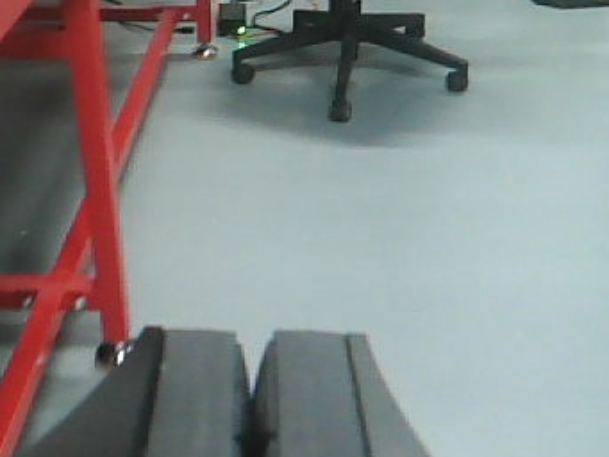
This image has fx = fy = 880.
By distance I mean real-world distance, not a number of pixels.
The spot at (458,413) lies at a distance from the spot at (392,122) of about 100.6 centimetres.
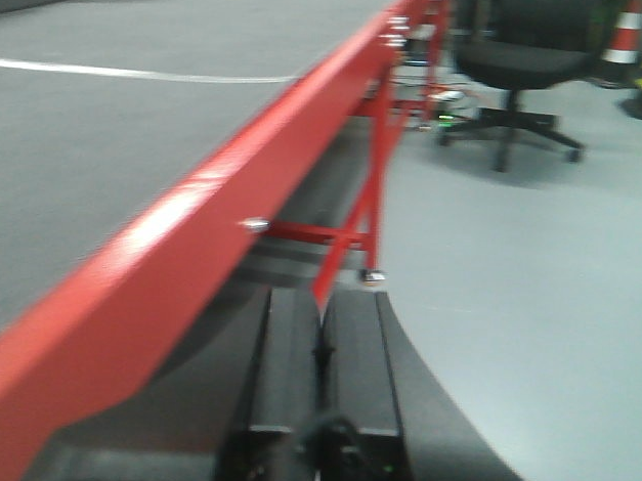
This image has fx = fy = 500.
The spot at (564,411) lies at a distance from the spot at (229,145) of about 103.9 centimetres.
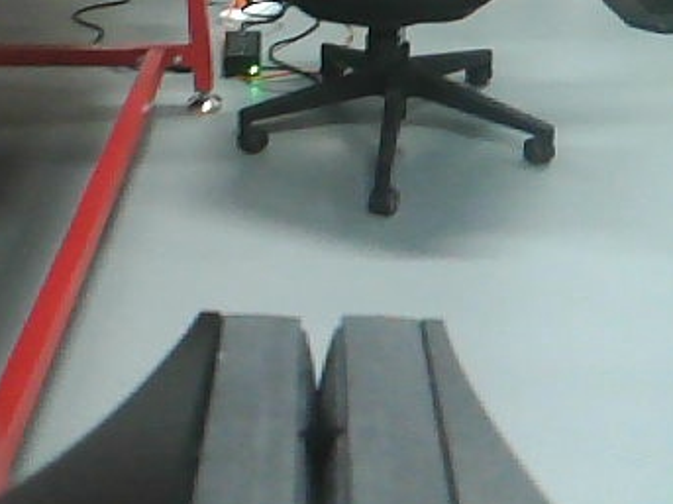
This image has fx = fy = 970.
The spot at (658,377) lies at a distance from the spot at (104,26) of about 167.7 centimetres.
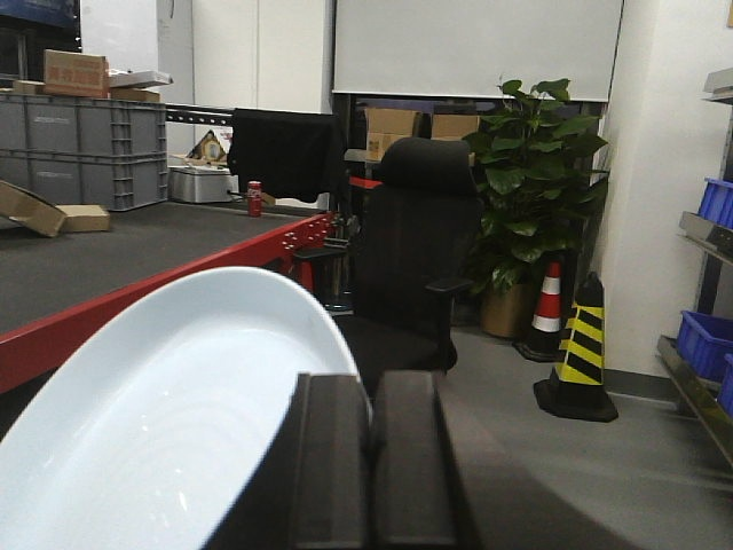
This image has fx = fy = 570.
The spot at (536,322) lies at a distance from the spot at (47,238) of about 225.1 centimetres.
